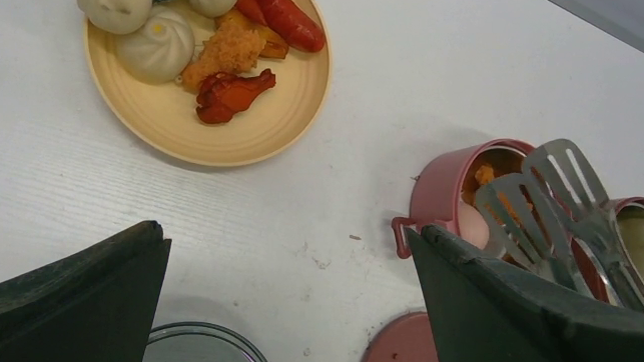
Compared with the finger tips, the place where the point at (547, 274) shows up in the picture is lower.
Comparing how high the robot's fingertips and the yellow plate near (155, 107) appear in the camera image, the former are lower.
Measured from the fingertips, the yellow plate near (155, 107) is 23.8 cm away.
